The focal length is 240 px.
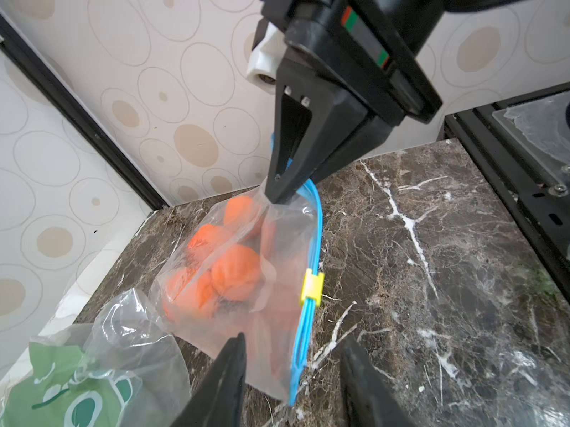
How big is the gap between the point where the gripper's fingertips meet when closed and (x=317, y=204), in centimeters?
7.1

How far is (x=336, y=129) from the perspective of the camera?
11.2 cm

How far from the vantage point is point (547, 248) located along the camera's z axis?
0.237m

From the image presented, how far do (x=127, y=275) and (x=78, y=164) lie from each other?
0.266 m

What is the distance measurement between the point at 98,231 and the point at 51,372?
1.148 feet

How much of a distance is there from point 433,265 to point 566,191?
162 millimetres

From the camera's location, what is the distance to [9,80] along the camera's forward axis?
0.458 meters

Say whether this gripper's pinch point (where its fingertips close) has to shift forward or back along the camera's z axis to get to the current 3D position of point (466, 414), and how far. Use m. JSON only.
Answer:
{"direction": "forward", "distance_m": 0.090}

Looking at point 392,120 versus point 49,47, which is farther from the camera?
point 49,47

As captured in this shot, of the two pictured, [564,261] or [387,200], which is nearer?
[564,261]

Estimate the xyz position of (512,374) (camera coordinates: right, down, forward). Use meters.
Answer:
(0.186, 0.123, 0.190)

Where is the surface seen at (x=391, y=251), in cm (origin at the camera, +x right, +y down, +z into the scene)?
(13.6, 4.5, 30.2)

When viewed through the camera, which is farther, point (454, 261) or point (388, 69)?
point (454, 261)

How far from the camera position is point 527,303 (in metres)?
0.216

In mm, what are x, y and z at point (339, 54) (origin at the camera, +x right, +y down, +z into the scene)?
(21, -57, 91)

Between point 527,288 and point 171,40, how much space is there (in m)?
0.593

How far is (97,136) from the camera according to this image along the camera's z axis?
558mm

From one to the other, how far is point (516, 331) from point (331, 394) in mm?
174

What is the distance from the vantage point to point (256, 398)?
252 mm

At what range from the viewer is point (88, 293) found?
20.29 inches

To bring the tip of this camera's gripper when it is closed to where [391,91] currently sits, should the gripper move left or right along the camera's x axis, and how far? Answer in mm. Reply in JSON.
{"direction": "right", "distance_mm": 47}

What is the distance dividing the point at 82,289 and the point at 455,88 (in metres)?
0.812

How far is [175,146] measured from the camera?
0.576 m

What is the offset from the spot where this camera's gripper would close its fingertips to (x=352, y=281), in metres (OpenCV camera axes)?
(0.081, 0.029, 0.201)

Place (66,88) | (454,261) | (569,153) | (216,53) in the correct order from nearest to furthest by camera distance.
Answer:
1. (454,261)
2. (569,153)
3. (216,53)
4. (66,88)

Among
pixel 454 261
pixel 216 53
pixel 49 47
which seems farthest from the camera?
pixel 49 47

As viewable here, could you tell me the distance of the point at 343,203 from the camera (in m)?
0.391
